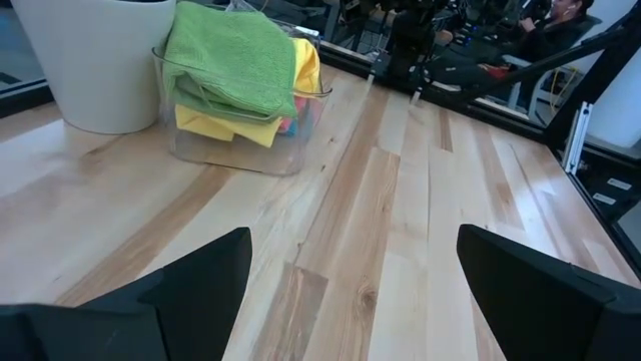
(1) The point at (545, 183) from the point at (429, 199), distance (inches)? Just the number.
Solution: 11
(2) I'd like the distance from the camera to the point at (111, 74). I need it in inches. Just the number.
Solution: 12
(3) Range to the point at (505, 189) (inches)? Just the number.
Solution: 19
